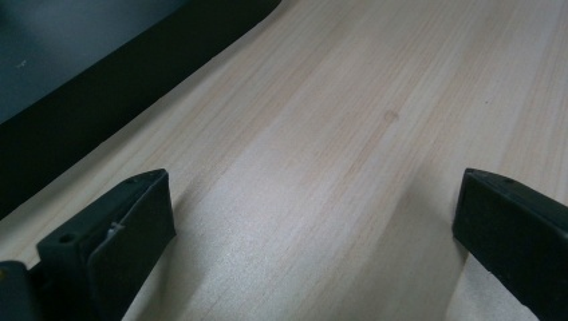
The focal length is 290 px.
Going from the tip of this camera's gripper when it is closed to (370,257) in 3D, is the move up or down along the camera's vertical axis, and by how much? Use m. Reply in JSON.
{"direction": "down", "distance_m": 0.024}

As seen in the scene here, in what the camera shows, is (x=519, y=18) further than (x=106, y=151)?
Yes

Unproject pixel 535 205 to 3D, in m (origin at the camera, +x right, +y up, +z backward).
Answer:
(0.053, -0.010, -0.060)

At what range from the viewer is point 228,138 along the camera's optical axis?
11.2cm

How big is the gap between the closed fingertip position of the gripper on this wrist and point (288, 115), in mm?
26

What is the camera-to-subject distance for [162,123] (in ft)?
0.375

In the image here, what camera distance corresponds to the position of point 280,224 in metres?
0.097

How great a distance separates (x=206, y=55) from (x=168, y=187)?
7.0 cm

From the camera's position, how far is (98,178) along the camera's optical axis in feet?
0.339

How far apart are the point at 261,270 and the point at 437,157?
76 millimetres

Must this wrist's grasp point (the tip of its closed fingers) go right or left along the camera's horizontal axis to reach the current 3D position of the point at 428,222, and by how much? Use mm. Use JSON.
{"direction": "right", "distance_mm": 38}

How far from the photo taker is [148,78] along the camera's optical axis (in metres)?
0.109

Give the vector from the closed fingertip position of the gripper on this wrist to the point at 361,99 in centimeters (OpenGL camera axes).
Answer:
(2.2, 3.2, -0.8)

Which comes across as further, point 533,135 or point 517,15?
point 517,15

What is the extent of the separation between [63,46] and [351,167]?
0.138m

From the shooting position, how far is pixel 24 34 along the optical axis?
0.437 feet

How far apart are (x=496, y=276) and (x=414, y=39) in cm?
11.0

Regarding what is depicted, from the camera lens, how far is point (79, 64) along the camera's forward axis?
0.410 feet

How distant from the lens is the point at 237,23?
0.131 meters

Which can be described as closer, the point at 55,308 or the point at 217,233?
the point at 55,308

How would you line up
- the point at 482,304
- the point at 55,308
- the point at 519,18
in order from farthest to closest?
the point at 519,18 → the point at 482,304 → the point at 55,308

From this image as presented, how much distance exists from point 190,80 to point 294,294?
94 millimetres

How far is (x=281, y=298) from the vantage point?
0.086 meters

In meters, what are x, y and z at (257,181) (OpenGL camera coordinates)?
(-0.009, -0.008, -0.104)

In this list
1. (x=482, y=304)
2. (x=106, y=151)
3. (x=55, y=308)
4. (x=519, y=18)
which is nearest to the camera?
(x=55, y=308)

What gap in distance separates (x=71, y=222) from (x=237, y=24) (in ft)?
0.353

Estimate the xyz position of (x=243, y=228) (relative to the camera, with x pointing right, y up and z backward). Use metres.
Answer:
(-0.013, -0.023, -0.096)
